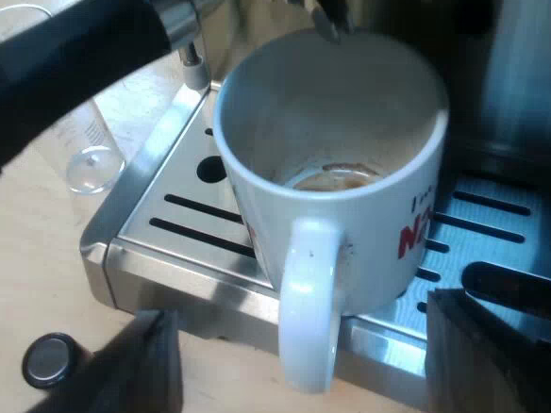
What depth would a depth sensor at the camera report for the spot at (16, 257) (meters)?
0.359 m, roughly.

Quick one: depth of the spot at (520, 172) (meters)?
Somewhere near 0.280 m.

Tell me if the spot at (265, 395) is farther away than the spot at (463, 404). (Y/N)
Y

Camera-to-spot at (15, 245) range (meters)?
I'd estimate 0.365 m.

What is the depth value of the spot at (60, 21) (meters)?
About 0.161 m.

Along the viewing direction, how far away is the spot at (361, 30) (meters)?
Somewhere near 0.210 m.

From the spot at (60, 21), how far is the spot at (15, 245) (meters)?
roughly 0.240 m

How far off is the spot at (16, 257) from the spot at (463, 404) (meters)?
approx 0.323 m

